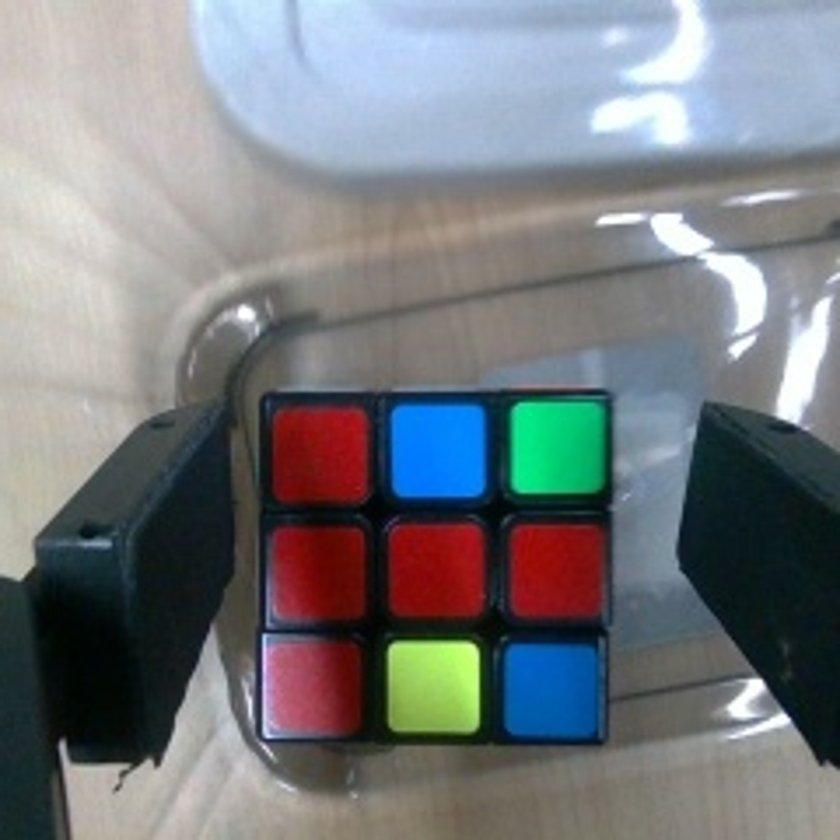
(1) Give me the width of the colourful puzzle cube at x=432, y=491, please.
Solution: From the image, the width of the colourful puzzle cube at x=432, y=491 is estimated at 0.048 m.
